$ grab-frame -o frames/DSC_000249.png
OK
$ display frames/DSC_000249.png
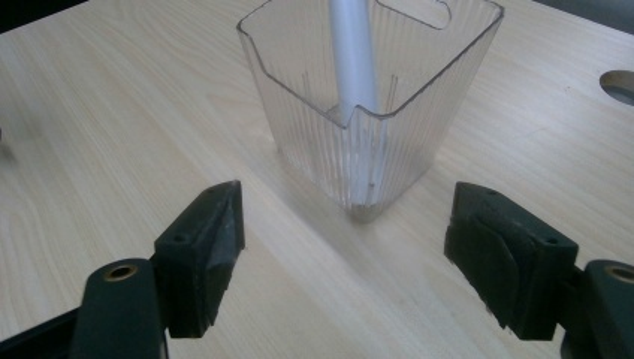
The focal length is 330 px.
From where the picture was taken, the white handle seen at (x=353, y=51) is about 18cm away.
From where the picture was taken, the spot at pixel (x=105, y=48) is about 37cm away.
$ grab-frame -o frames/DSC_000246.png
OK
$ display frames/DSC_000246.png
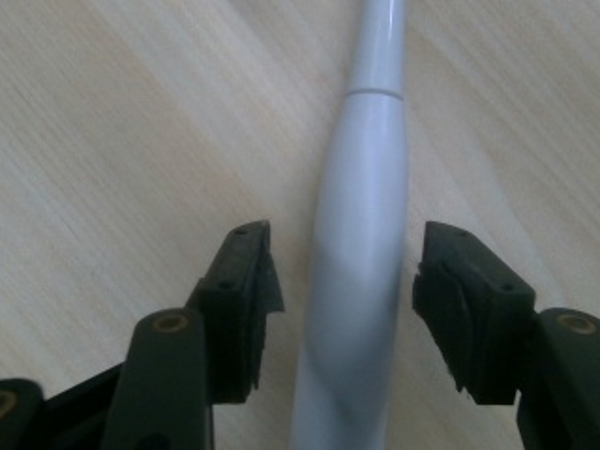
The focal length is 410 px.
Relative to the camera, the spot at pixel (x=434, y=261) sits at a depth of 9cm.
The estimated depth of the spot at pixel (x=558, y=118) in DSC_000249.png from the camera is 27cm.
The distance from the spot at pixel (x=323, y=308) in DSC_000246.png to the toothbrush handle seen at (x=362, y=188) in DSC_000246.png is 3cm.
